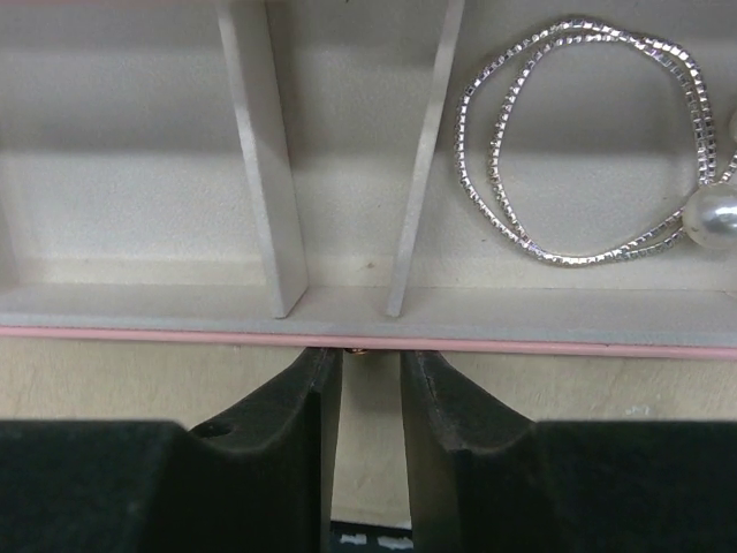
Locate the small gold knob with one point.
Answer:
(358, 350)

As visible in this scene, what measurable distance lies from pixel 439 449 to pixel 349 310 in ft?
0.24

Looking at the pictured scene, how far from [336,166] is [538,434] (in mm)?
115

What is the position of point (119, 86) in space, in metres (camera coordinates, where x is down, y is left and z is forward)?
(-0.053, 0.069, 0.140)

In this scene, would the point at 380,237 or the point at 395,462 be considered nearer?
the point at 380,237

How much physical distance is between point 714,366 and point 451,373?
0.314ft

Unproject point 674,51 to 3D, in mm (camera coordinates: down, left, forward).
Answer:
(-57, -77, 124)

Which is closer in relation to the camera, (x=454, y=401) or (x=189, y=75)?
(x=454, y=401)

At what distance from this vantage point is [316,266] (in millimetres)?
148

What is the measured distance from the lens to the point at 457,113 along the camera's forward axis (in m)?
0.13

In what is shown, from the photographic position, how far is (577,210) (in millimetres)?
137

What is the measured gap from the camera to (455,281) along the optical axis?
146mm

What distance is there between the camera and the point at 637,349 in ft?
0.40

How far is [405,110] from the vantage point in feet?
0.44

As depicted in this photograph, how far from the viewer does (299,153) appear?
0.461ft

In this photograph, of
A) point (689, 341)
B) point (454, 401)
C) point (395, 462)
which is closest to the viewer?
point (454, 401)

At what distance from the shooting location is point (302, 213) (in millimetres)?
145

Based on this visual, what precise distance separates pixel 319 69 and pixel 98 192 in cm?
7.5
